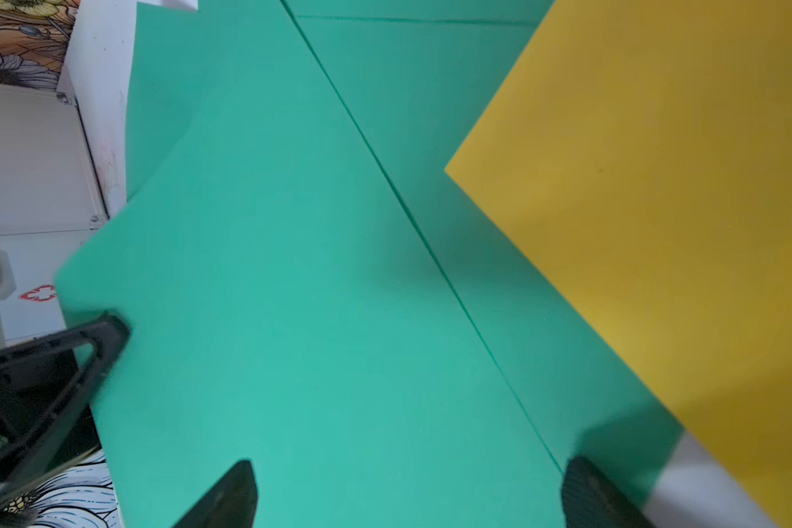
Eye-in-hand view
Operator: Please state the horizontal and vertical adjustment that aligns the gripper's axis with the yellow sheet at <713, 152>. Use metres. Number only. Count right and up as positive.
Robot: [0.057, 0.072]
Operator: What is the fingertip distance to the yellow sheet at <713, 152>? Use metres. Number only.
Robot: 0.092
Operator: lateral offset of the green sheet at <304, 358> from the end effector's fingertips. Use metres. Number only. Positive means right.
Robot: -0.045
